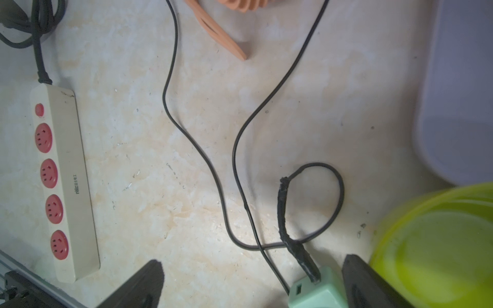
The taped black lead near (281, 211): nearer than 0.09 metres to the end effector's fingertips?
Yes
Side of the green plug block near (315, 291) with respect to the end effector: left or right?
Right
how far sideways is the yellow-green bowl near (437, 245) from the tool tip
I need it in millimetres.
Right by 122 millimetres
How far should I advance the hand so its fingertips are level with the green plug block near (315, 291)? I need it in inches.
0.5 inches
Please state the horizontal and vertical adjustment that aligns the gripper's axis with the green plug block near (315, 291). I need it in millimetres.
Right by 51 millimetres; down by 46 millimetres
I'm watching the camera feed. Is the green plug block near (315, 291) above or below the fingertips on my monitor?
Below
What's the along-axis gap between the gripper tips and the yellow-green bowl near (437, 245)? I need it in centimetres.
1.5 centimetres
